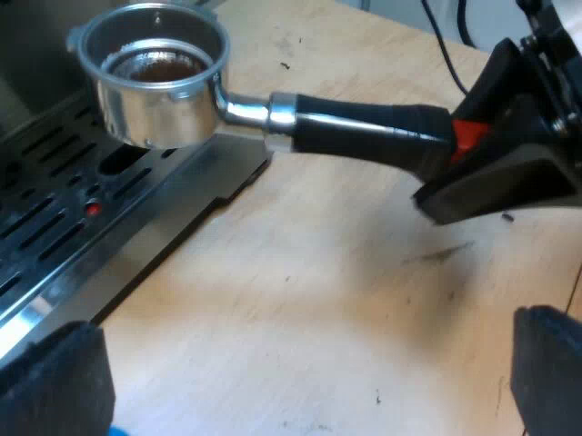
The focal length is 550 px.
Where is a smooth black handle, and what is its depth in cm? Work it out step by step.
Position in the image: (411, 138)
Endpoints: (294, 128), (454, 146)
Size in the image = √((454 - 294)² + (146 - 128)²) = 161 px
Physical size ≈ 6.8 cm
Depth = focal length × physical size / size in the image = 550 × 6.8 / 161 = 23.2 cm
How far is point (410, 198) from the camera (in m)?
0.45
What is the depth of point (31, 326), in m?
0.29
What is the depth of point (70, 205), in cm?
34.6
